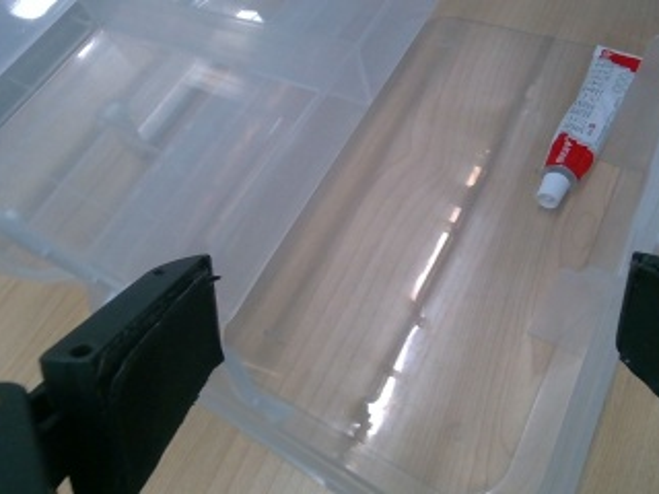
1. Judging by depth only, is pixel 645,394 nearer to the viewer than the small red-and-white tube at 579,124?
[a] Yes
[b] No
[a]
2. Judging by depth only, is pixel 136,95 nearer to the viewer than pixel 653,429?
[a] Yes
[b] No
[b]
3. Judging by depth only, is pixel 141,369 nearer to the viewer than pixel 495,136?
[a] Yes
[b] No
[a]
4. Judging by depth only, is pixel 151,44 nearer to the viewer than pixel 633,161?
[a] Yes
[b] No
[b]
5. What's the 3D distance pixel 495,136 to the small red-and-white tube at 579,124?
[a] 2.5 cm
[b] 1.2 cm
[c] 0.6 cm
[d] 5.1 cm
[d]
